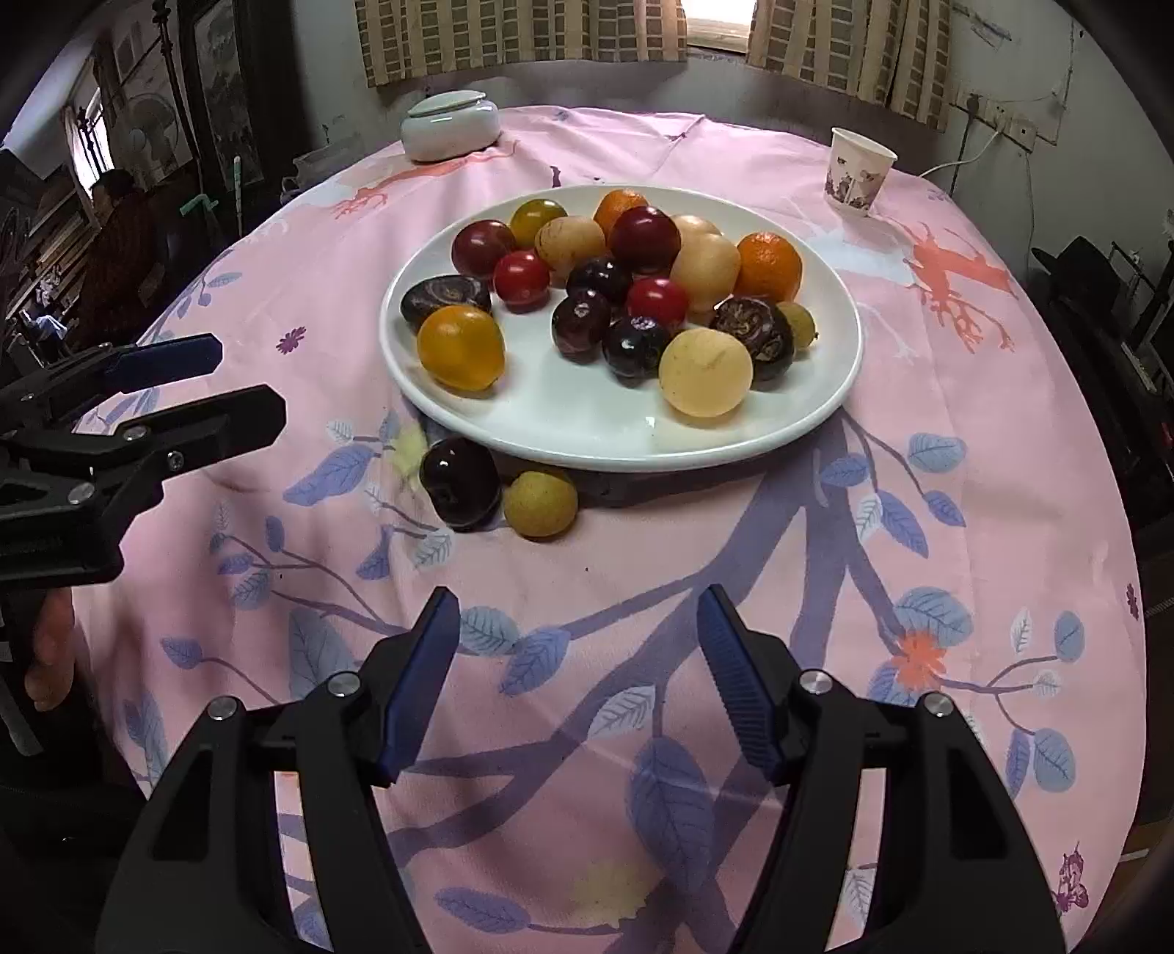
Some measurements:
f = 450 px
Query: To reach the small yellow fruit at (540, 505), does the dark brown round fruit at (756, 323) need to go left or right, judging by the image?
Result: Left.
Query: Look at the paper cup at (858, 166): is the small yellow fruit at (540, 505) to its left or its right in the photo?
Result: Left.
Query: Can you tell me if the small yellow fruit at (540, 505) is narrow enough for a gripper that opens to 0.06 metres?
Result: Yes.
Query: In the picture, is the white plate at (560, 412) further left or further right than the dark brown round fruit at (756, 323)?
Result: Left.
Query: In the image, going from the small yellow fruit at (540, 505) to the dark brown round fruit at (756, 323), is the direction up or down?
Result: Up.
Query: To reach the white plate at (560, 412), which is stationary, would the paper cup at (858, 166) move closer to the camera or farther from the camera?
Result: Closer.
Query: Image-space vertical direction of the small yellow fruit at (540, 505) relative to the paper cup at (858, 166): up or down?
Result: Down.
